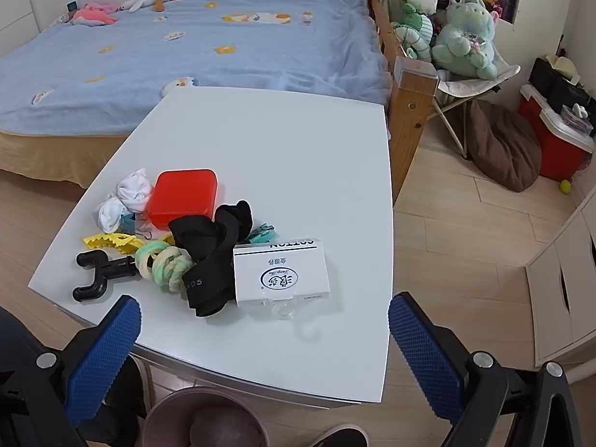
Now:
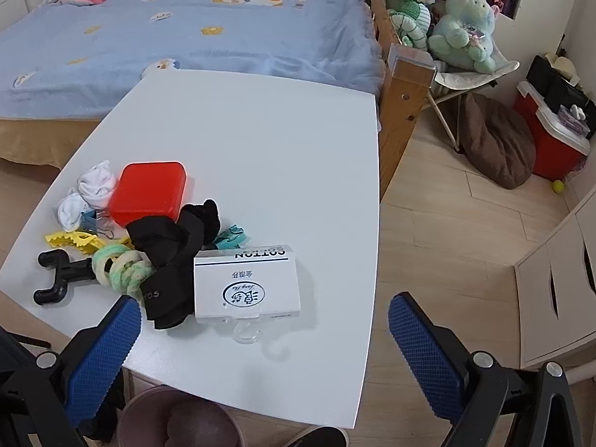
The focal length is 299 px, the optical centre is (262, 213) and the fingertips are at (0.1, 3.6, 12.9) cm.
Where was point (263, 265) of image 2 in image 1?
[296, 253]
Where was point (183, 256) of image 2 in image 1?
[222, 249]
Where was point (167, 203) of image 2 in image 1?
[203, 205]
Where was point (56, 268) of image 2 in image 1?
[96, 267]
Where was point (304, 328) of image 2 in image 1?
[332, 312]
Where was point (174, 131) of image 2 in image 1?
[202, 142]
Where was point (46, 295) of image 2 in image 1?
[85, 292]
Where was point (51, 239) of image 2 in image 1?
[89, 241]
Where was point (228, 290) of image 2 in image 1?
[266, 275]
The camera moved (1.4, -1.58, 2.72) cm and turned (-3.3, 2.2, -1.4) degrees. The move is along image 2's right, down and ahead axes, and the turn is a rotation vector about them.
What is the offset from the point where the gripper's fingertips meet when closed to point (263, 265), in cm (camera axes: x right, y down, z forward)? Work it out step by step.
In image 1: (296, 253)
Lens distortion: small
Without the rotation = (296, 253) rotated by (3.3, -2.2, 1.4) degrees = (283, 236)
Disparity in y = 236 − 265 = -29 px
Pixels from centre = 236 − 213 = 23 px
Depth = (focal length × move down − pixels from centre × move ahead) / disparity = (299 × (-1.58) − 23 × 2.72) / (-29) = (-472.42 − 62.56) / (-29) = -534.98 / (-29) = 18.4 cm
Right of the camera = (x − centre x) × depth / focal length = (263 − 262) × 18.4 / 299 = 0.1 cm
Down from the camera = (y − centre y) × depth / focal length = (265 − 213) × 18.4 / 299 = 3.2 cm
Offset = (right, down, depth) − fingertips = (0.1, 3.2, 18.4) − (0.1, 3.6, 12.9) = (0.0, -0.4, 5.5) cm
Would the fingertips close on that exact spot? no
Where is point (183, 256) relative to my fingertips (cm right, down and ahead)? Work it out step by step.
In image 1: (222, 249)
Lens distortion: small
Without the rotation = (222, 249) rotated by (3.3, -2.2, 1.4) degrees = (210, 231)
Disparity in x = 210 − 183 = 27 px
Pixels from centre = 210 − 262 = -52 px
Depth = (focal length × move right − pixels from centre × move ahead) / disparity = (299 × 1.4 − (-52) × 2.72) / 27 = (418.6 − (-141.44)) / 27 = 560.04 / 27 = 20.7 cm
Right of the camera = (x − centre x) × depth / focal length = (183 − 262) × 20.7 / 299 = -5.5 cm
Down from the camera = (y − centre y) × depth / focal length = (256 − 213) × 20.7 / 299 = 3.0 cm
Offset = (right, down, depth) − fingertips = (-5.5, 3.0, 20.7) − (0.1, 3.6, 12.9) = (-5.6, -0.6, 7.8) cm
Would the fingertips close on that exact spot? no
